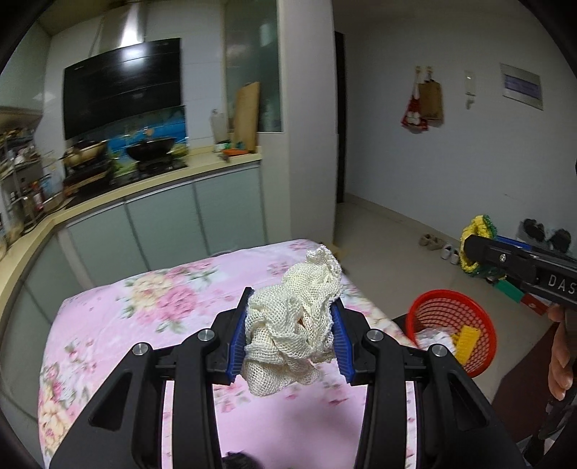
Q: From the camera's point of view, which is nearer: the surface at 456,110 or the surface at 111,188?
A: The surface at 111,188.
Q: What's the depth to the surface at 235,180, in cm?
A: I'd say 114 centimeters.
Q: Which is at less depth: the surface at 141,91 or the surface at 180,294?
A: I'd say the surface at 180,294.
